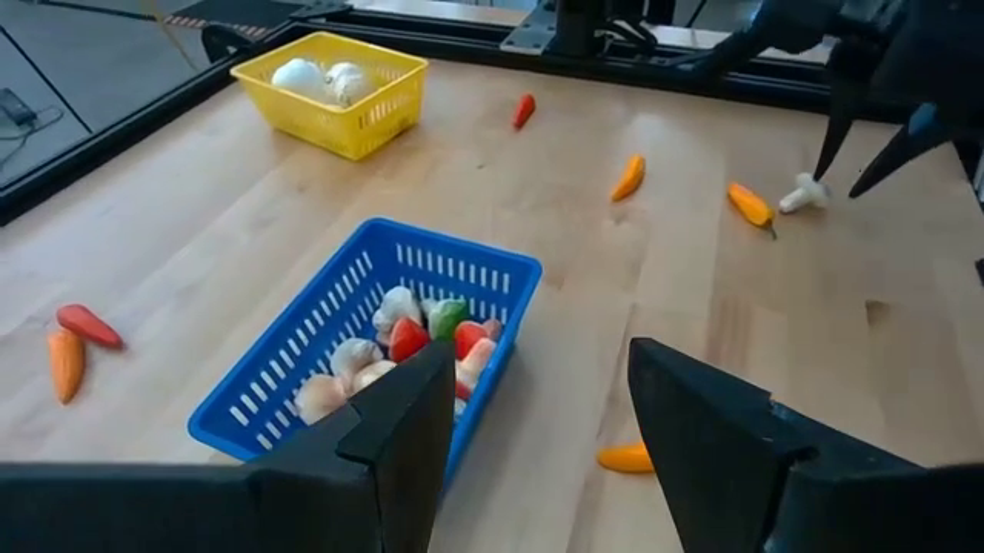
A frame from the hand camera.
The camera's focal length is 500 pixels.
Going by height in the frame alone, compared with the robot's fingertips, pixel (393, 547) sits lower.
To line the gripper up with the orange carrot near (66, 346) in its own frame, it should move 271 mm to the left and 84 mm down.
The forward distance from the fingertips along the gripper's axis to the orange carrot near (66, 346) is 170 mm.
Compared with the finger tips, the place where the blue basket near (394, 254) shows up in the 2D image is higher.
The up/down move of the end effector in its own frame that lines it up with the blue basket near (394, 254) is 34 mm down.
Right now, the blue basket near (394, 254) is 214 mm from the gripper tips.
